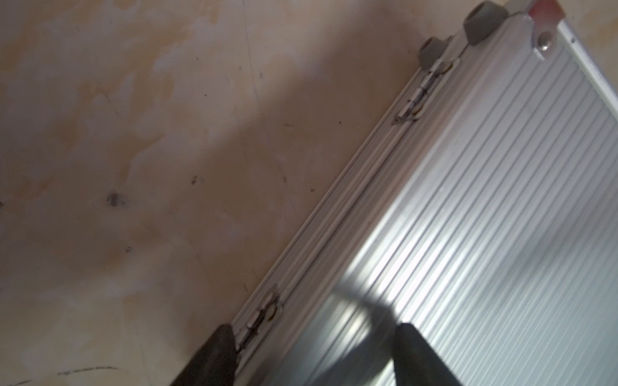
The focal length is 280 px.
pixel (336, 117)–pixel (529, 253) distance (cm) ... 10
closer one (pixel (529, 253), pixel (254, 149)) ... pixel (529, 253)
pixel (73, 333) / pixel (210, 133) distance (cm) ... 10
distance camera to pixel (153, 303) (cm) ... 13
